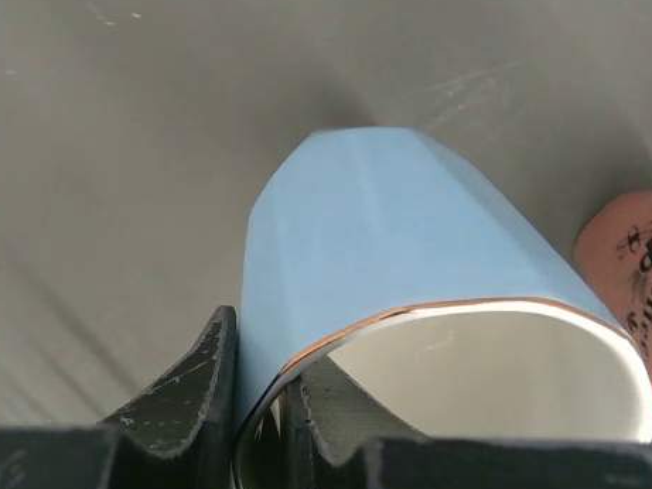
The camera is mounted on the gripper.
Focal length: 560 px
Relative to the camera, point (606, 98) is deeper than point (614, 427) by 104 millimetres.
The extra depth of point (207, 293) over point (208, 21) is 34 millimetres.
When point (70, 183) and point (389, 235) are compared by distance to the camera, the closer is point (389, 235).
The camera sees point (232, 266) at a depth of 253 millimetres.
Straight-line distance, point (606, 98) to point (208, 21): 165 millimetres.
